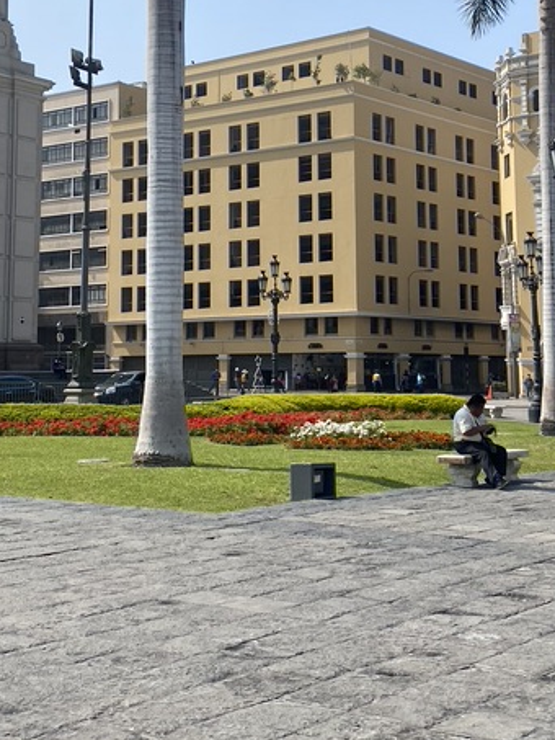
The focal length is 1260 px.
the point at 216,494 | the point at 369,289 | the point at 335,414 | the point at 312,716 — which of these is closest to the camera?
the point at 312,716

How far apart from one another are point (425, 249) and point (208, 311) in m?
13.7

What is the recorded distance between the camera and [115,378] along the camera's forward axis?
4862cm

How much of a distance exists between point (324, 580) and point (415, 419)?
23.2m

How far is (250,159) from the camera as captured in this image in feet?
245

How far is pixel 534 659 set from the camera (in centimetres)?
692

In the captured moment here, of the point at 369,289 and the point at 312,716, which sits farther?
the point at 369,289

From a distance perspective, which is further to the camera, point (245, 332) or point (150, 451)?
point (245, 332)

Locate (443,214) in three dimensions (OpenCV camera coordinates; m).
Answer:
(10.36, -9.70, 78.65)

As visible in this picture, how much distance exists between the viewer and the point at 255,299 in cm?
7324

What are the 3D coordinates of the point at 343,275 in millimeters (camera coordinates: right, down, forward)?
(3677, -5295, 70334)

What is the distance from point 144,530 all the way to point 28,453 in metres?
10.3

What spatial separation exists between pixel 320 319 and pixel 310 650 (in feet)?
211

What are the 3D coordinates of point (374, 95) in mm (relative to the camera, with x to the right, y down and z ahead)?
(5679, -15891, 72137)

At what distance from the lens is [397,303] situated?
73557 millimetres

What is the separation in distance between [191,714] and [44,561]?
4474mm

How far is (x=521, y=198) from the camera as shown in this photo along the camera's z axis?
211 ft

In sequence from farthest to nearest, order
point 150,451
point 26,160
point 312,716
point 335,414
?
point 26,160 > point 335,414 > point 150,451 > point 312,716

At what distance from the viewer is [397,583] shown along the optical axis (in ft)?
30.0

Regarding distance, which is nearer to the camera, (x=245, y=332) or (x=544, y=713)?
(x=544, y=713)

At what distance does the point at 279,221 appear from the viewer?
73.4m

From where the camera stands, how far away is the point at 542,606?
8361 millimetres

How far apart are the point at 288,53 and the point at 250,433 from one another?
5594 centimetres
